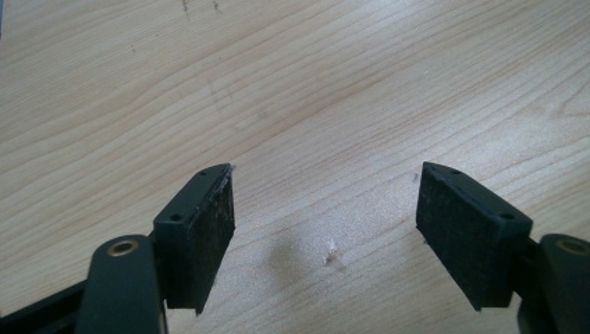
- which of the surface at column 31, row 73 and the surface at column 487, row 292 does the camera see from farther away
= surface at column 31, row 73
- Tell me how far into the scene the surface at column 482, row 110 sits, measured from the camera. Report lengths in millimeters.
= 137
- is the surface at column 546, row 49 closer than 280 millimetres to the camera
= yes
